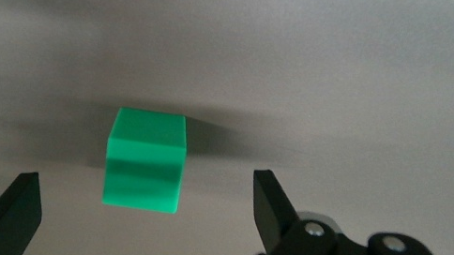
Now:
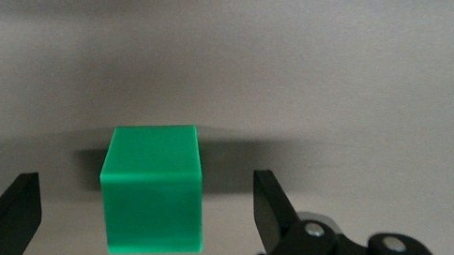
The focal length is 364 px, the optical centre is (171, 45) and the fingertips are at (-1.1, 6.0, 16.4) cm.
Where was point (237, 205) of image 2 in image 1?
[207, 173]
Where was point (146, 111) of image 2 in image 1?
[142, 89]
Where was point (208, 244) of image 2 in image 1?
[181, 205]
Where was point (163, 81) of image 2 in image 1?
[160, 66]
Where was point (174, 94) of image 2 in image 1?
[168, 78]
